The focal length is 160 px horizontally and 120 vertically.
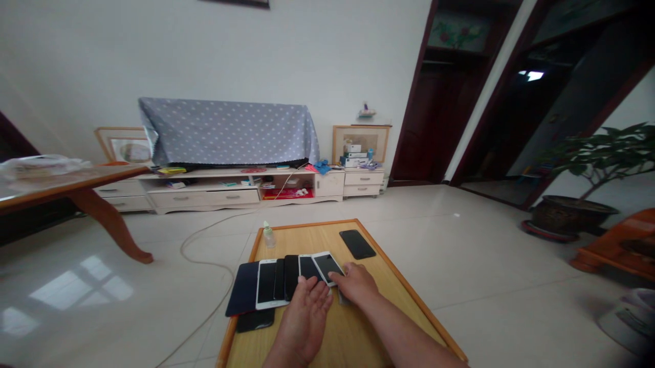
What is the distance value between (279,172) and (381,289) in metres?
1.53

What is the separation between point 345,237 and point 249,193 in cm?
138.1

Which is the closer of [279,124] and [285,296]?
[285,296]

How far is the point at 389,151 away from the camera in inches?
85.63

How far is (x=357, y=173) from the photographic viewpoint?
1777 mm

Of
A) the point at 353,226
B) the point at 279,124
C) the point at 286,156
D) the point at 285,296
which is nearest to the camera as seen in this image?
the point at 285,296

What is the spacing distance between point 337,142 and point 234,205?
1.46 m

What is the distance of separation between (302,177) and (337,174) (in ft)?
1.57

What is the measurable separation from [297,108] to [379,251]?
162.1 cm

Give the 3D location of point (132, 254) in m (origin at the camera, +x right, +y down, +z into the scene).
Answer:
(-1.334, 0.595, 1.116)

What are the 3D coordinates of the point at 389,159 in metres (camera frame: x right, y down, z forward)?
(0.822, -0.532, 2.223)

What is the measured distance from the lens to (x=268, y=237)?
568mm

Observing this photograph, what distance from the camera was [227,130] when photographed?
4.874 ft

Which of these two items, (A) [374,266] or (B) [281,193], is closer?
(A) [374,266]

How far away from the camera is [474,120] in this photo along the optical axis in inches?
82.28

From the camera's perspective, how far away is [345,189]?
1.87m

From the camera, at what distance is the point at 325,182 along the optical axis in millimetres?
1714

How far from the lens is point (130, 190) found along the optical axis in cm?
162.5

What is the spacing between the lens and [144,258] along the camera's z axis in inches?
44.27

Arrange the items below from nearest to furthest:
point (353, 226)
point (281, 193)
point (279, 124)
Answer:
point (353, 226), point (279, 124), point (281, 193)

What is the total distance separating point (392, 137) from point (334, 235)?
1.95 meters

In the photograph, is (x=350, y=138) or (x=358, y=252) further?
(x=350, y=138)

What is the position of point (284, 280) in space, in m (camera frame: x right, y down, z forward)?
(-0.117, 0.320, 0.430)
